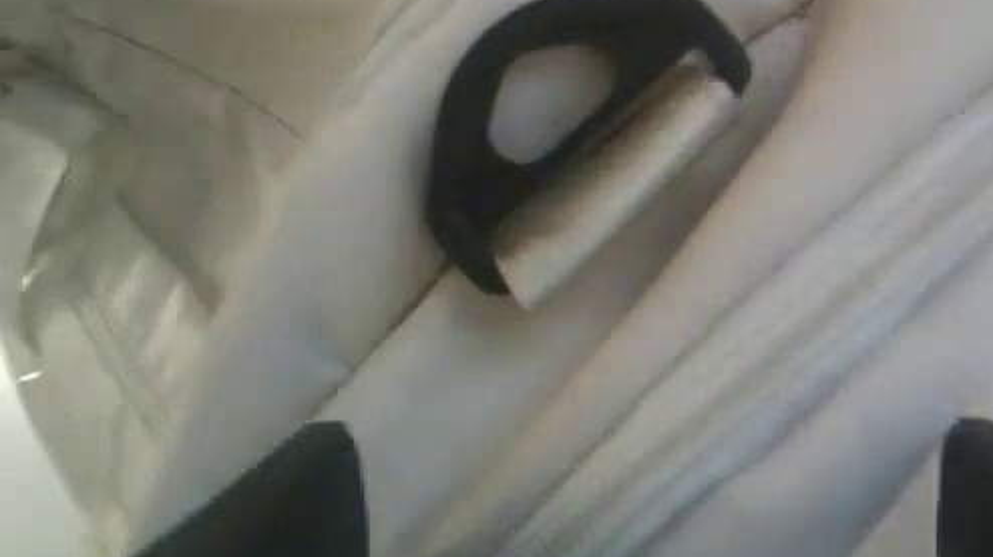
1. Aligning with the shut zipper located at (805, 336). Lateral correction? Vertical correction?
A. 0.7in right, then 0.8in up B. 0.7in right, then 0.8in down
A
